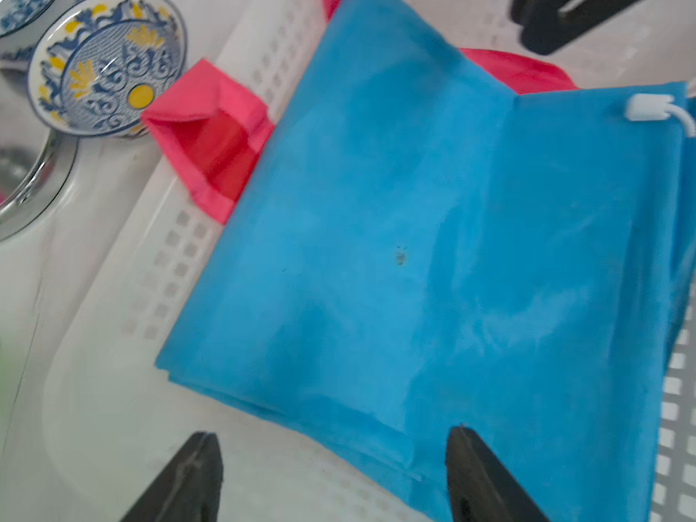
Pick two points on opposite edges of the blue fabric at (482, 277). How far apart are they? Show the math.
Physical size: about 19.7 cm
Endpoints: (244, 194), (669, 342)
Size in pixels = sqrt((669 - 244)^2 + (342 - 194)^2) = 450 px
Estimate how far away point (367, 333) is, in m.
0.197
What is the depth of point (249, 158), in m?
0.203
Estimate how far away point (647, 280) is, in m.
0.172
